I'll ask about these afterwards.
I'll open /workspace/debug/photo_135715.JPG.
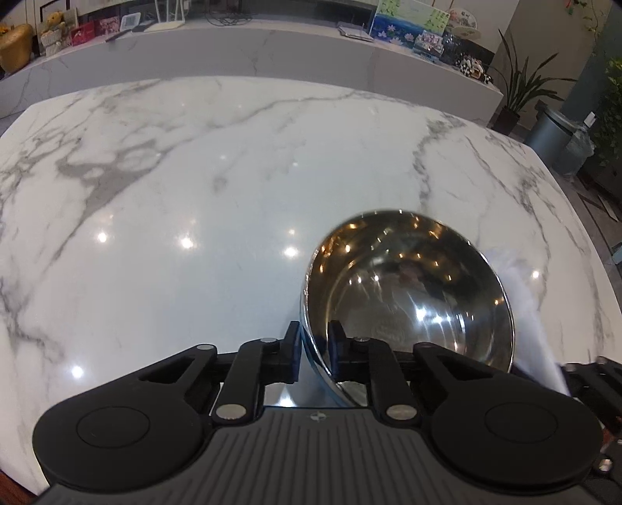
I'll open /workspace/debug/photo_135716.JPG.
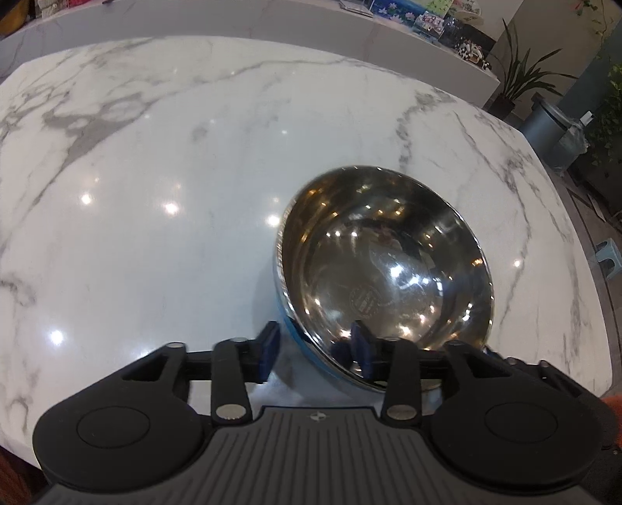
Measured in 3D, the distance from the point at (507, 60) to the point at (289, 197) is 1953 millimeters.
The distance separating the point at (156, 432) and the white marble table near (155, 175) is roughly 219 millimeters.
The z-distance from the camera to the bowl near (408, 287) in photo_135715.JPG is 183 millimeters.
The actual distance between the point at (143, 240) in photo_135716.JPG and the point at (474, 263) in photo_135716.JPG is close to 225 millimeters.
